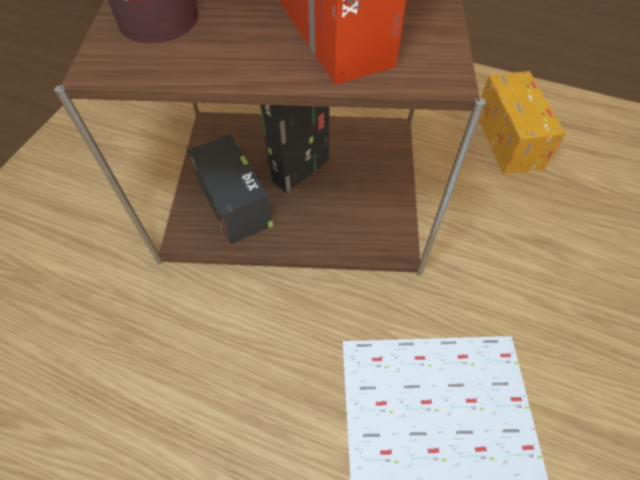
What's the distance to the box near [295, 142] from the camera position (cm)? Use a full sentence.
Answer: The box near [295, 142] has a depth from the camera of 64.1 centimetres.
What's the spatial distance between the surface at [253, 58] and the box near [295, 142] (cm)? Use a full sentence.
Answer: The direct distance between the surface at [253, 58] and the box near [295, 142] works out to 21.8 centimetres.
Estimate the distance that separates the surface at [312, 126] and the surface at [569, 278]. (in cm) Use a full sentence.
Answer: The distance of the surface at [312, 126] from the surface at [569, 278] is about 39.9 centimetres.
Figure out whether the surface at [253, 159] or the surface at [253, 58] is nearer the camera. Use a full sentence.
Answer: In the comparison between the surface at [253, 58] and the surface at [253, 159], the closer to the camera is the surface at [253, 58].
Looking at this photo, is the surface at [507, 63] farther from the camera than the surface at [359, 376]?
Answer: Yes.
